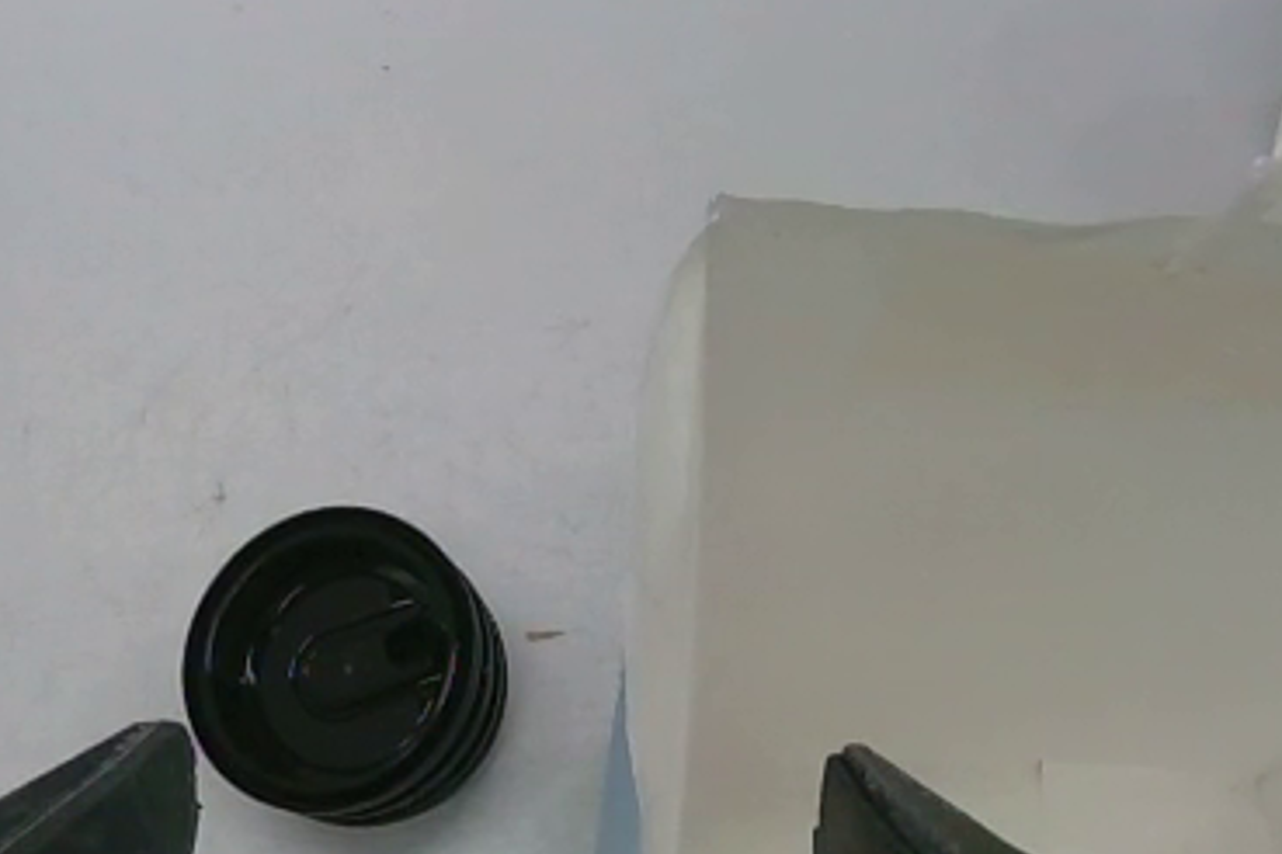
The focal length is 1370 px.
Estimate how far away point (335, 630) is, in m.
0.410
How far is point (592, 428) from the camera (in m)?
0.489
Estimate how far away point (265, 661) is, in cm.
41.1
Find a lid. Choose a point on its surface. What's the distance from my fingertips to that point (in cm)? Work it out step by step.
Where the fingertips would meet: pixel (499, 766), depth ≈ 14.9 cm
Lid: pixel (338, 661), depth ≈ 40.6 cm
Ahead = object depth − fingertip depth = 40.6 − 14.9 = 25.7 cm
Right of the fingertips ≈ -5.6 cm
Down from the fingertips ≈ -0.2 cm
Straight-line distance = √(ahead² + right² + down²) = √(25.7² + (-5.6)² + (-0.2)²) = 26.3 cm
